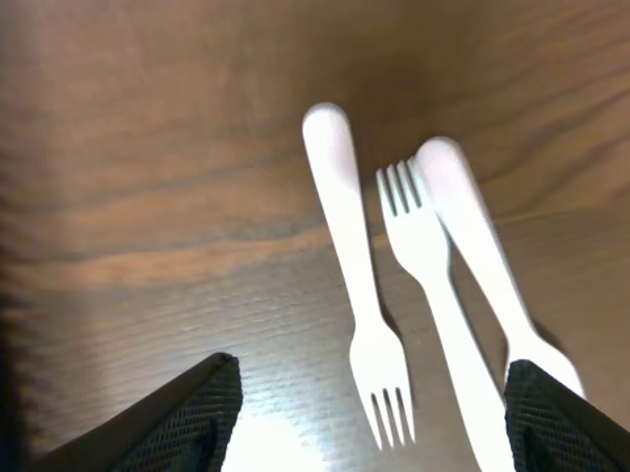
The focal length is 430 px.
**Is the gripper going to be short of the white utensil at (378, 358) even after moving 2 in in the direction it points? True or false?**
true

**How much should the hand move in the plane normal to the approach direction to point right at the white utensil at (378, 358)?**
0.1 in right, 2.7 in down

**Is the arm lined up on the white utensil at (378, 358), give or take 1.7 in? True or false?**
false

